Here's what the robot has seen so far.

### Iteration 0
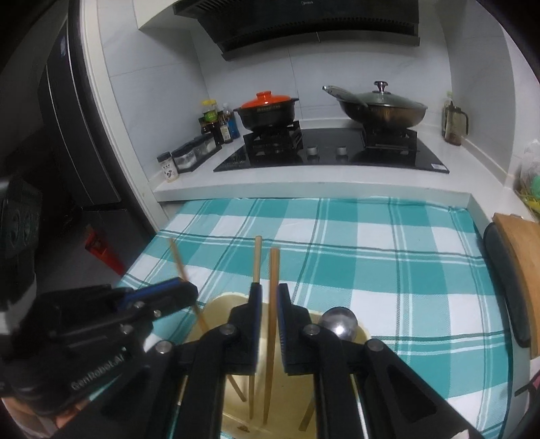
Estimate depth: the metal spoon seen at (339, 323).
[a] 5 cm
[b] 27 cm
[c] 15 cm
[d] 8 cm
[c]
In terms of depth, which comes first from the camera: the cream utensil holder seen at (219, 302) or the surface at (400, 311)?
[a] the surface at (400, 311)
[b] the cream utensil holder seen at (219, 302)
[b]
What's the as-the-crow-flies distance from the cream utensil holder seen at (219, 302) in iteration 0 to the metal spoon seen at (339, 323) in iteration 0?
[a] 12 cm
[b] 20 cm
[a]
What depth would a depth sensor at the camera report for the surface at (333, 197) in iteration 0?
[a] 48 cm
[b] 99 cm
[a]

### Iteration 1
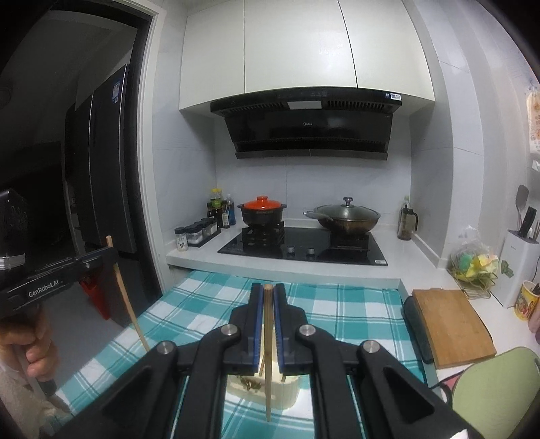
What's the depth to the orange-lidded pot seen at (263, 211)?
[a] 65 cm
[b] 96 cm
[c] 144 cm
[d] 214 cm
[b]
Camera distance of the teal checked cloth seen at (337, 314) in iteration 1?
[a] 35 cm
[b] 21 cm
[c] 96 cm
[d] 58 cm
[d]
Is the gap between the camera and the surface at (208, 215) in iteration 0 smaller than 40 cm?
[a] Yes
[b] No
[b]
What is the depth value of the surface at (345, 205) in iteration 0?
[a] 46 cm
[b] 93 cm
[a]
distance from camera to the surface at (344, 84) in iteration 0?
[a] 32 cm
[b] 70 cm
[b]
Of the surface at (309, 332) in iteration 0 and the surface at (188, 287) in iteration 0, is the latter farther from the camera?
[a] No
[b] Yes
[b]
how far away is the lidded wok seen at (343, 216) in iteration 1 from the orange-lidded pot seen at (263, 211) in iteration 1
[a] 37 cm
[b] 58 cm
[a]
